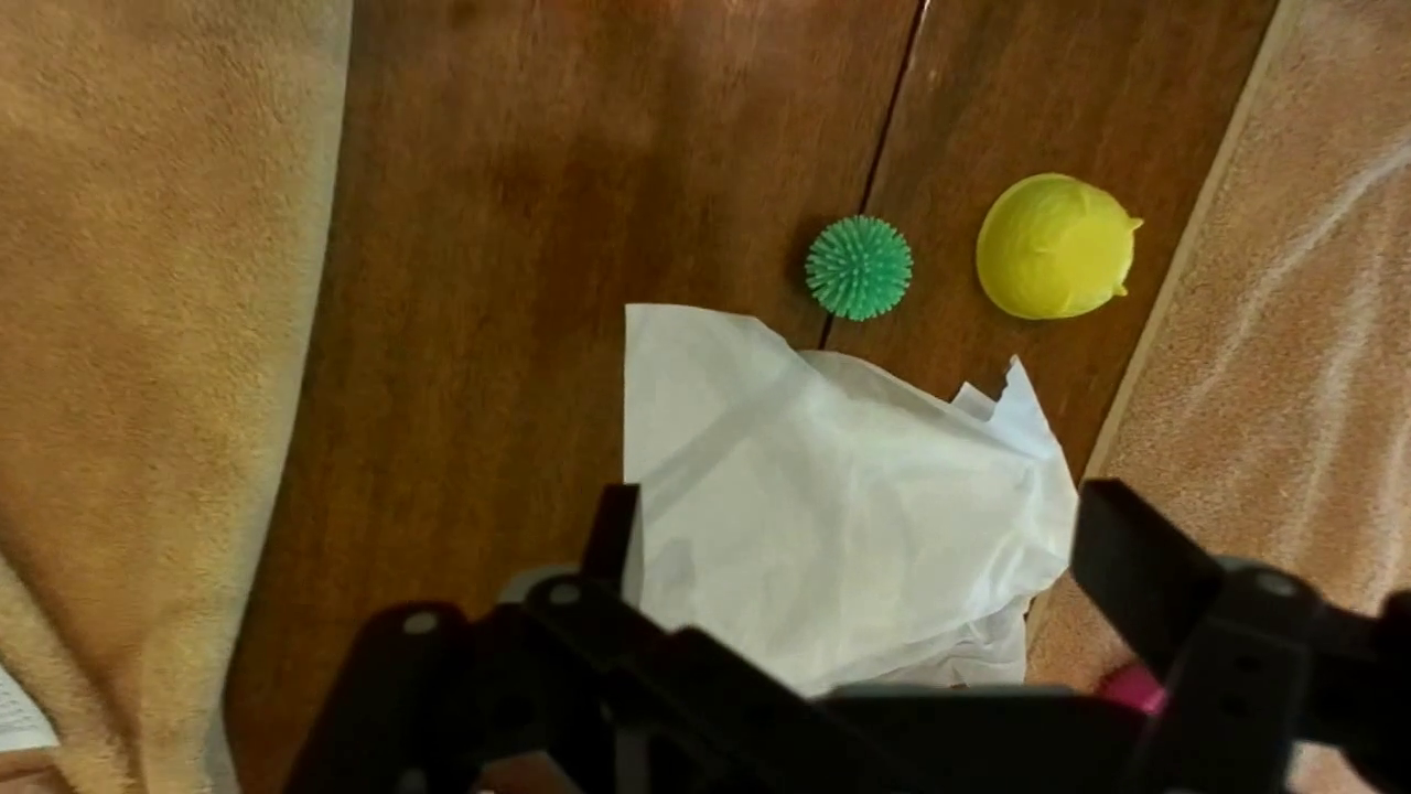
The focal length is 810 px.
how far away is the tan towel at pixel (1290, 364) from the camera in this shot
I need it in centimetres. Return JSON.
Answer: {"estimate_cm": 36.9}
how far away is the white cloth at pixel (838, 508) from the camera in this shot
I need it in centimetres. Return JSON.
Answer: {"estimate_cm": 34.2}
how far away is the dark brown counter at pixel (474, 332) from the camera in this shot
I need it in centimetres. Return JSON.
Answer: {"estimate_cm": 30.6}
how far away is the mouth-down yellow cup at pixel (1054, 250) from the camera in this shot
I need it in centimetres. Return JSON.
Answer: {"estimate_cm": 30.4}
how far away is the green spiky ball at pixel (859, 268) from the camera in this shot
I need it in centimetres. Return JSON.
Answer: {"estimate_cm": 29.6}
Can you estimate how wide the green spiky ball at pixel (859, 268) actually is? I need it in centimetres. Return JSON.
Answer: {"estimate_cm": 3.9}
